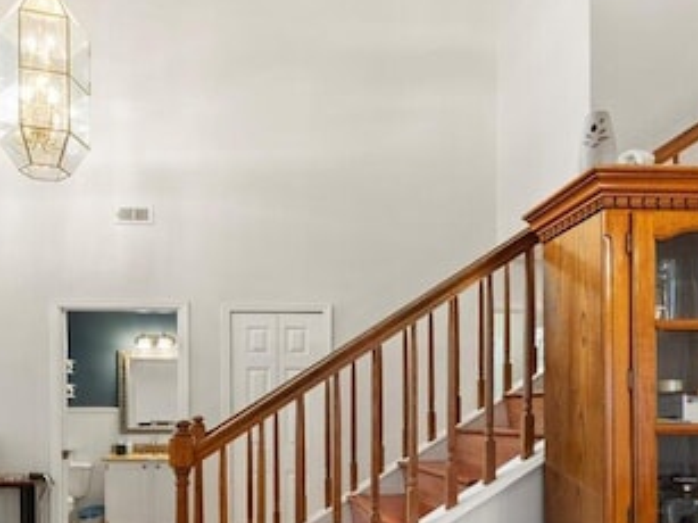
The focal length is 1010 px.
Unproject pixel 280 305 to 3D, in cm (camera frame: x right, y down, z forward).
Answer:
(-49, 31, 720)

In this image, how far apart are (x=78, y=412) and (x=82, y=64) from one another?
17.8ft

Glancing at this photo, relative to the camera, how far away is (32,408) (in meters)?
6.96

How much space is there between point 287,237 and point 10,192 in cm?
201

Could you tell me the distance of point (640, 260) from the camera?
3.10 meters

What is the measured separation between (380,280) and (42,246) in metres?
2.43

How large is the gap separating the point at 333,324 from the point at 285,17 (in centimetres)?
225

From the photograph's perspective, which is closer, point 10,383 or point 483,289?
point 483,289

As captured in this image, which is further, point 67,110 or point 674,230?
point 67,110

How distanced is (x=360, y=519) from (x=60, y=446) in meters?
3.06

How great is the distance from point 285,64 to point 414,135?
107 centimetres

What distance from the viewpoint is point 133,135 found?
709 cm

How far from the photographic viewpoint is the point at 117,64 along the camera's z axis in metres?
7.08

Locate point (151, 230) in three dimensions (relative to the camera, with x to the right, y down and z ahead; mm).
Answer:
(-1413, -219, 7095)

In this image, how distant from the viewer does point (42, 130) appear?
183 inches

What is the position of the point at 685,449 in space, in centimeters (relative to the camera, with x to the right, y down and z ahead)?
(101, 56, 317)

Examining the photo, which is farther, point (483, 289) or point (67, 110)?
point (67, 110)

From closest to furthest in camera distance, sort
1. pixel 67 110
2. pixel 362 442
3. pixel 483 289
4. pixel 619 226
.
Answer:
pixel 619 226 < pixel 483 289 < pixel 67 110 < pixel 362 442

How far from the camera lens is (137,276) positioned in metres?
7.08

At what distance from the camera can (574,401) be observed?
11.0 ft

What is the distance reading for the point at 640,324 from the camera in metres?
3.10

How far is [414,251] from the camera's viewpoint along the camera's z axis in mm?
7295

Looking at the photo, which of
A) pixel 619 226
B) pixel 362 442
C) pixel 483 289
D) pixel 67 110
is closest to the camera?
pixel 619 226
